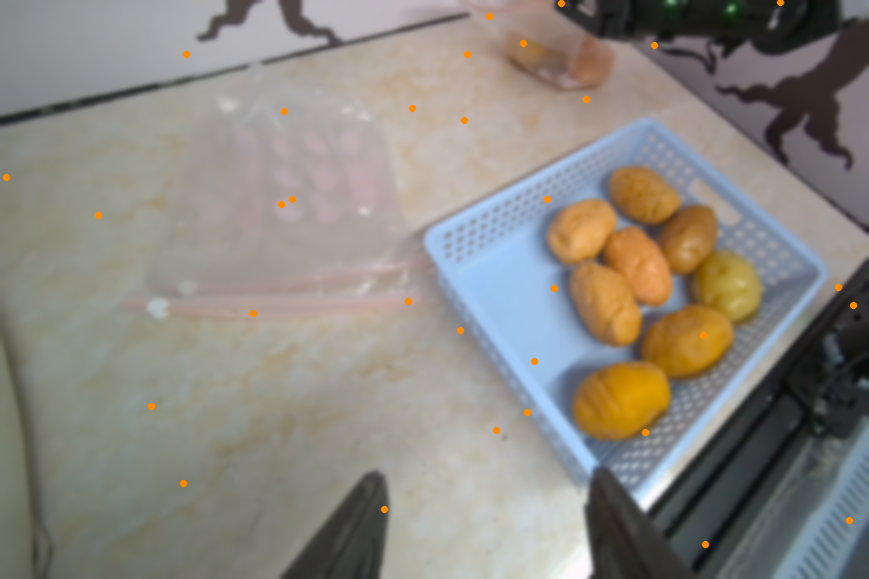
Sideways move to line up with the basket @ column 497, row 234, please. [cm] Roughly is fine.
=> Right by 2 centimeters
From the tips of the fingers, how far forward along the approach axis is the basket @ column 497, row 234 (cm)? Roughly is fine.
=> 31 centimeters
